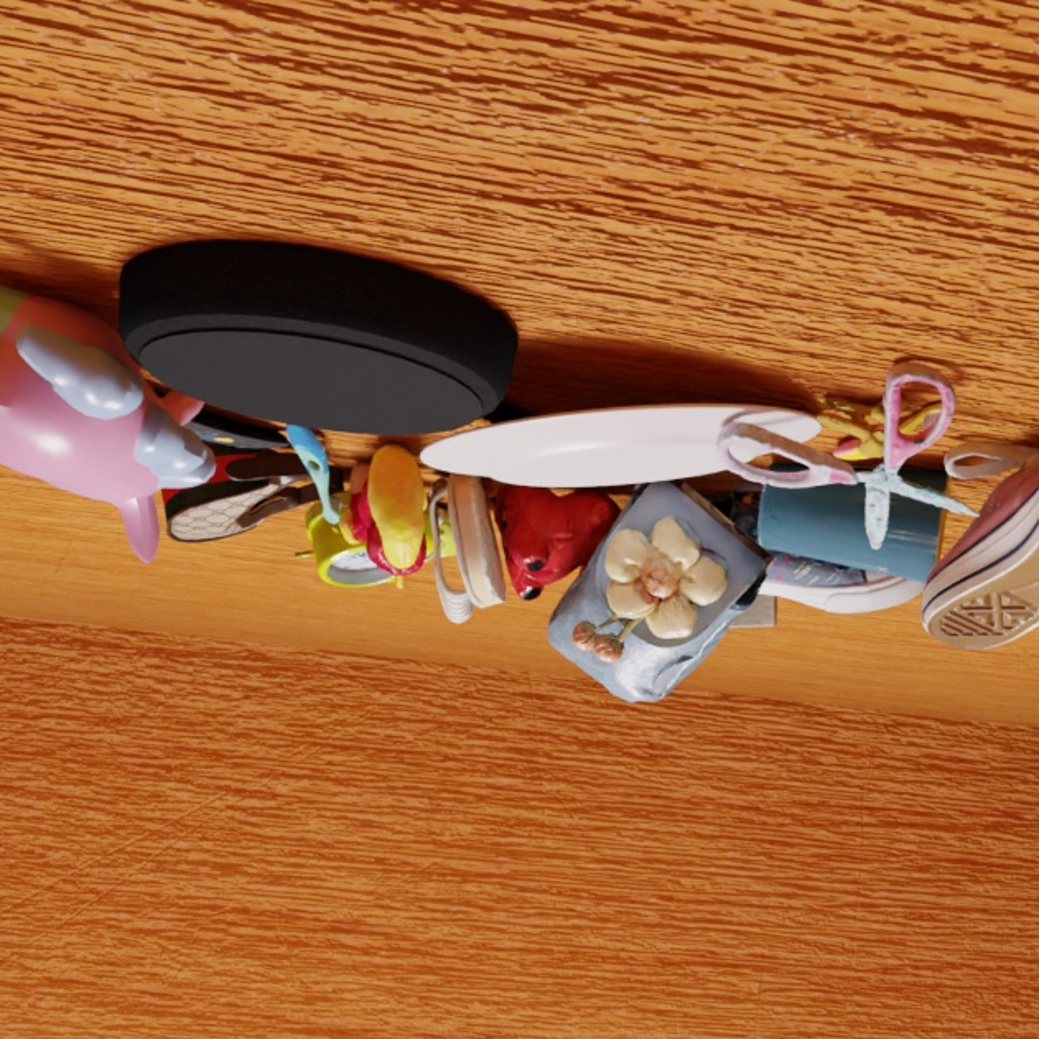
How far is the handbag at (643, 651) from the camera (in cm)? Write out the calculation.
Opposite edges: (719, 511), (590, 677)
Actual size parallel to the image plane ~ 15.4 cm
Size in pixels = sqrt((719 - 590)**2 + (677 - 511)**2) = 210 px
Focal length ~ 1510 px
Depth = focal length * actual size / size in pixels = 1510 * 15.4 / 210 = 110.7 cm
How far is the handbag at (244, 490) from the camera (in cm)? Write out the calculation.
Opposite edges: (167, 533), (327, 459)
Actual size parallel to the image plane ~ 13.7 cm
Size in pixels = sqrt((327 - 167)**2 + (533 - 459)**2) = 176 px
Depth = focal length * actual size / size in pixels = 1510 * 13.7 / 176 = 117.5 cm
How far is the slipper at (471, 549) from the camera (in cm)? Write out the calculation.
Opposite edges: (447, 476), (468, 620)
Actual size parallel to the image plane ~ 11.4 cm
Size in pixels = sqrt((468 - 447)**2 + (620 - 476)**2) = 146 px
Depth = focal length * actual size / size in pixels = 1510 * 11.4 / 146 = 117.9 cm
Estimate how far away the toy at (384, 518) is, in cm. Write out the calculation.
Opposite edges: (390, 443), (390, 576)
Actual size parallel to the image plane ~ 9.8 cm
Size in pixels = 576 - 443 = 133 px
Depth = focal length * actual size / size in pixels = 1510 * 9.8 / 133 = 111.3 cm
